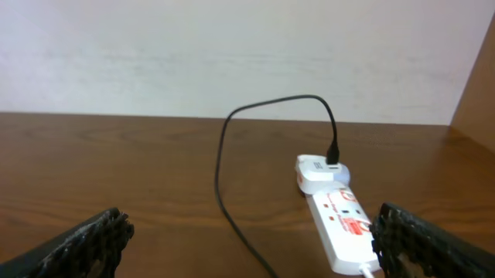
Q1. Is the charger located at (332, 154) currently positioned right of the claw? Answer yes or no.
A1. yes

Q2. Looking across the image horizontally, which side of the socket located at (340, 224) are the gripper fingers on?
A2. left

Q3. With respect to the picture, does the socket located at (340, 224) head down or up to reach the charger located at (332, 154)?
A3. up

